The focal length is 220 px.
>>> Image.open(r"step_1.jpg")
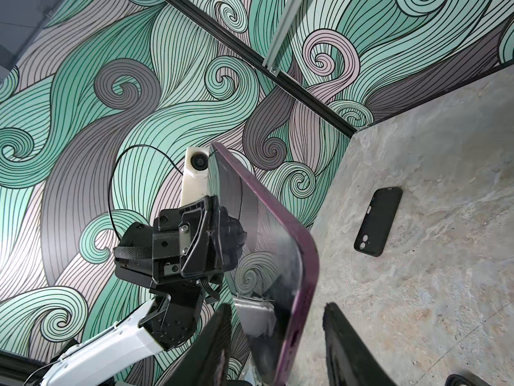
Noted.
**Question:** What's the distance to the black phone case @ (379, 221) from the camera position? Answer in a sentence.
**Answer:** The depth at the black phone case @ (379, 221) is 460 millimetres.

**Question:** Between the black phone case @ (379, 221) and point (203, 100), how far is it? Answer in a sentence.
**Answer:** In the real scene, point (203, 100) and the black phone case @ (379, 221) are separated by 611 millimetres, point to point.

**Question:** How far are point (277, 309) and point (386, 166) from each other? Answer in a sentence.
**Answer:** The segment joining point (277, 309) and point (386, 166) has a length of 556 millimetres.

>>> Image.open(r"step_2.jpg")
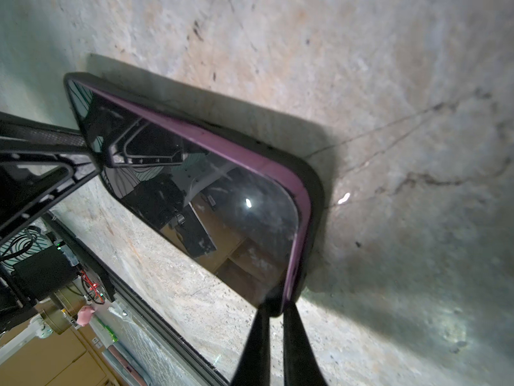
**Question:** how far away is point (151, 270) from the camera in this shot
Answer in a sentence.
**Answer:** The distance from the camera to point (151, 270) is 218 millimetres.

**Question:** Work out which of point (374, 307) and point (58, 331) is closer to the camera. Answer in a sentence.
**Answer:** Depth-wise, of point (374, 307) and point (58, 331), the nearer is point (374, 307).

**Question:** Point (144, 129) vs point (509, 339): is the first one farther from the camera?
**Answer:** Yes

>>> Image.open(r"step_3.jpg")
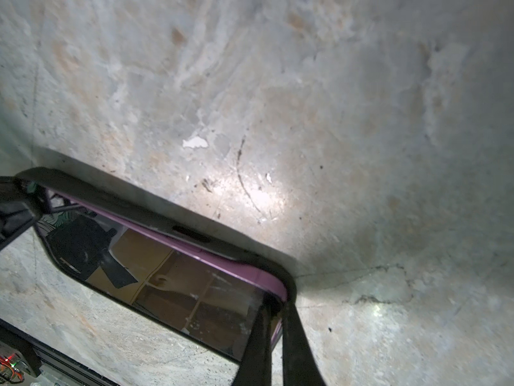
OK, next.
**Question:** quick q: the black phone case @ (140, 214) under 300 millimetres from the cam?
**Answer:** Yes

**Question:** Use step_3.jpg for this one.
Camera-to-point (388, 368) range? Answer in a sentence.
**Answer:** The z-distance from the camera to point (388, 368) is 102 millimetres.

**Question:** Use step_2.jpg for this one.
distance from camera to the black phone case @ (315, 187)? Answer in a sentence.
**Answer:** Along the camera's viewing axis, the black phone case @ (315, 187) is 68 millimetres out.

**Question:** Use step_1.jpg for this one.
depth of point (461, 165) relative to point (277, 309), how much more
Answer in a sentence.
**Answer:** The depth offset of point (461, 165) relative to point (277, 309) is 258 millimetres.

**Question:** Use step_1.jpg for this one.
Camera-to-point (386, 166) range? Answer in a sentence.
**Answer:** Along the camera's viewing axis, point (386, 166) is 525 millimetres out.

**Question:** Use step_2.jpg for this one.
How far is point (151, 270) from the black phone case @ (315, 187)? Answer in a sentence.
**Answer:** Between point (151, 270) and the black phone case @ (315, 187), the distance is 204 millimetres.

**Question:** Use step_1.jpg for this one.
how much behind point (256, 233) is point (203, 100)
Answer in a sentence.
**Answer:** Taking point (256, 233) as the reference, point (203, 100) is farther away by 618 millimetres.

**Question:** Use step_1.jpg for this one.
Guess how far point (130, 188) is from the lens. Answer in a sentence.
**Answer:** By my estimate, point (130, 188) is 673 millimetres from the camera.

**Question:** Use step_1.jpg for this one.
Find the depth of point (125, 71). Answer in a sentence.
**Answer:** The distance between the lens and point (125, 71) is 673 millimetres.

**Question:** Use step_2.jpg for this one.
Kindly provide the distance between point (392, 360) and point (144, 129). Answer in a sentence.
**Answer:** The segment joining point (392, 360) and point (144, 129) has a length of 136 millimetres.

